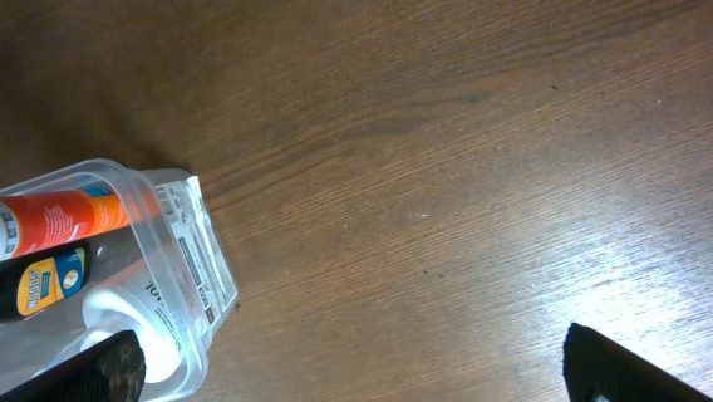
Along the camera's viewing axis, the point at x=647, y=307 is 29.4 centimeters out.
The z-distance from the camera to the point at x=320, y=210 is 29.2 centimeters.
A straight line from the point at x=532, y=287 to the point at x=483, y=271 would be 3.6 centimeters long.
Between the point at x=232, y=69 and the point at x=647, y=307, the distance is 33.5 centimeters.
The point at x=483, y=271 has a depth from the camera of 29.5 centimeters.
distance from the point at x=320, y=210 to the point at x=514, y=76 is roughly 15.9 centimeters
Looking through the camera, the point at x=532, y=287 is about 29.5 centimeters away.
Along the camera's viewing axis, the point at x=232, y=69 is 27.9 centimeters out.
